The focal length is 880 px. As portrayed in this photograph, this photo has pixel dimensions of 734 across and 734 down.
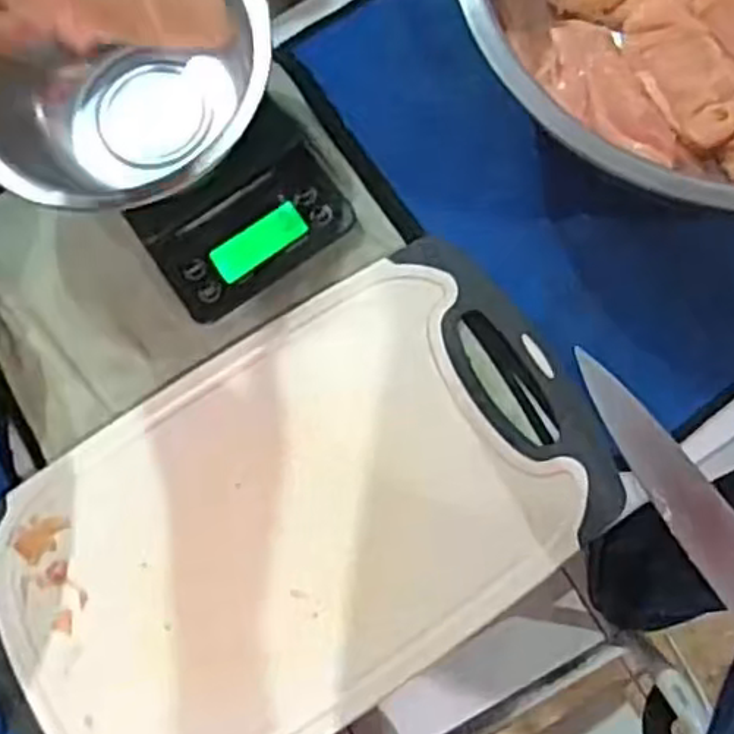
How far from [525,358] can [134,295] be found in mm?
265

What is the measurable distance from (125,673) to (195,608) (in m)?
0.052

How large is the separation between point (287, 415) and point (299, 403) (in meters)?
0.010

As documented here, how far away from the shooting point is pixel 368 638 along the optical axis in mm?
558

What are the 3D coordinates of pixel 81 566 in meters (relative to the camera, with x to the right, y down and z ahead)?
(-0.172, 0.122, 0.592)

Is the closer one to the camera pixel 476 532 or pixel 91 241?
pixel 476 532

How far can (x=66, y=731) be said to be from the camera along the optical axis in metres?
0.570

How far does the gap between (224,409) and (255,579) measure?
109 millimetres

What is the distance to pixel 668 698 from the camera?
59.9 centimetres

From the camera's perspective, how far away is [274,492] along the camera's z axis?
1.911 ft

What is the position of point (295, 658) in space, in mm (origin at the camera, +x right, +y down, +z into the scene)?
(-40, 175, 561)

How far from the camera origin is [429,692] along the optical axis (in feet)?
3.273

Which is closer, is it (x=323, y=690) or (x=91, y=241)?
(x=323, y=690)

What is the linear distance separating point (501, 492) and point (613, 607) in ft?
1.262

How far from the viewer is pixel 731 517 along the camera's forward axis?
45.1 cm

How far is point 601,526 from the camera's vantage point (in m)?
0.543

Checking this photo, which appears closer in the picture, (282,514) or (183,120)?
(282,514)

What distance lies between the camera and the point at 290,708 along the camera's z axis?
55.5cm

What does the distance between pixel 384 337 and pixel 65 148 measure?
242 mm

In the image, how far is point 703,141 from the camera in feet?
1.845

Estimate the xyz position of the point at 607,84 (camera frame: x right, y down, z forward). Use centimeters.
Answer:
(16.2, -19.2, 57.0)
